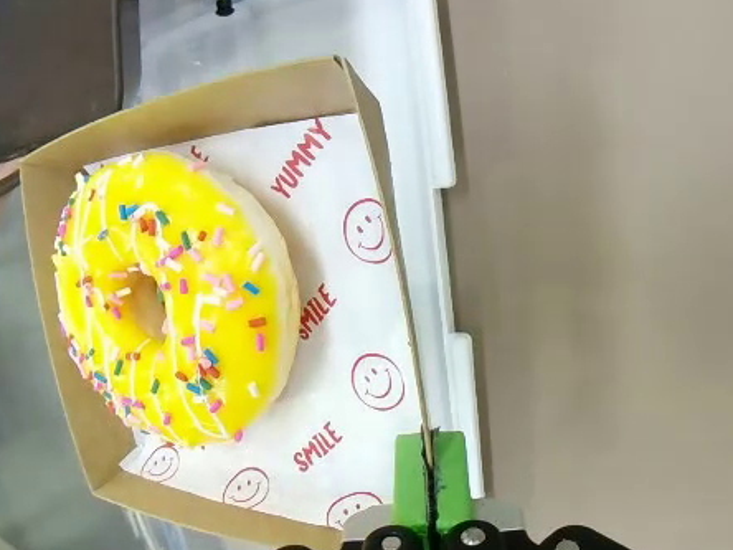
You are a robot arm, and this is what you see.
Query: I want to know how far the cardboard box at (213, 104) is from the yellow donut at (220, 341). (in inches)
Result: About 2.5 in
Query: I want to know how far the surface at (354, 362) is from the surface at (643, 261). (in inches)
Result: About 9.9 in
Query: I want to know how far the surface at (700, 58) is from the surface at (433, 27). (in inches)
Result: About 6.6 in
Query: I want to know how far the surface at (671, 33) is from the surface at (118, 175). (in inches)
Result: About 12.3 in
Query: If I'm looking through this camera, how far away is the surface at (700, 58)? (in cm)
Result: About 30.0 cm
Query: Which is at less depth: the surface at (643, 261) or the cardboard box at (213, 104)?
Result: The cardboard box at (213, 104)
